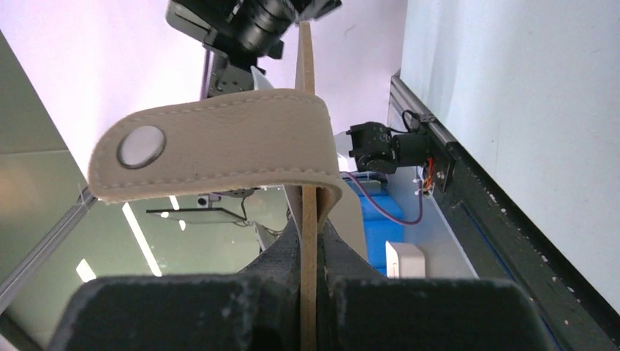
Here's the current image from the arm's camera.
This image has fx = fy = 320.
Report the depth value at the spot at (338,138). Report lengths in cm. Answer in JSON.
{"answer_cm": 56.9}
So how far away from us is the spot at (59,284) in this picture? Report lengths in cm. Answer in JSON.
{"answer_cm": 154.3}
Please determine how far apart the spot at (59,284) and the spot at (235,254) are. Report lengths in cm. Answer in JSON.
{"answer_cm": 90.0}
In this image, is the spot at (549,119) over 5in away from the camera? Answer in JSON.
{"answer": true}
